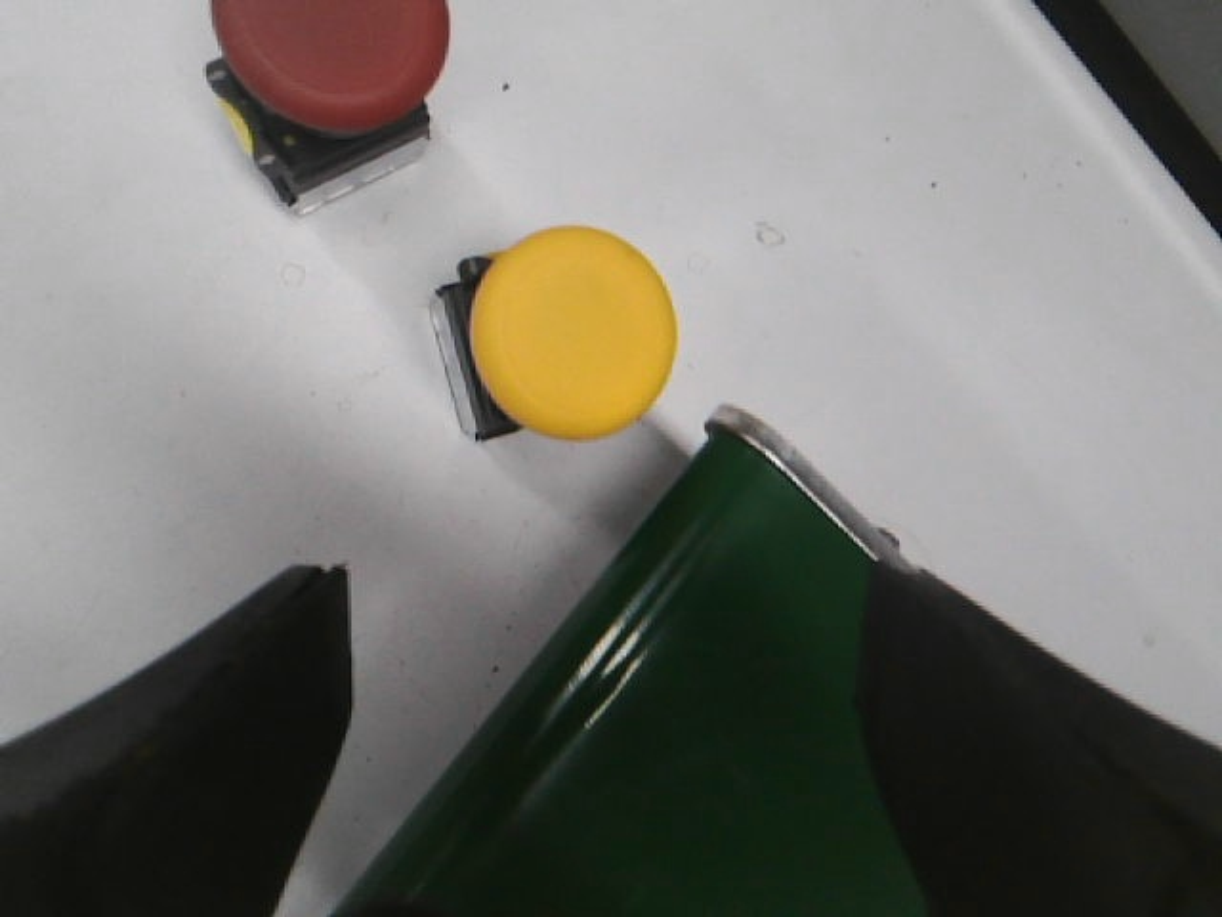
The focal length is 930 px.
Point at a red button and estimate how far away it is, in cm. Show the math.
Pixel: (333, 65)
Opposite edges: (230, 66), (442, 66)
Apparent span = 442 - 230 = 212 px
True span ≈ 3.4 cm
Depth = focal length * true span / apparent span = 930 * 3.4 / 212 = 14.9 cm
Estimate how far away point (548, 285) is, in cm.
16.7
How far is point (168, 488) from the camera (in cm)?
21.6
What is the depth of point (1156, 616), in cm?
30.6
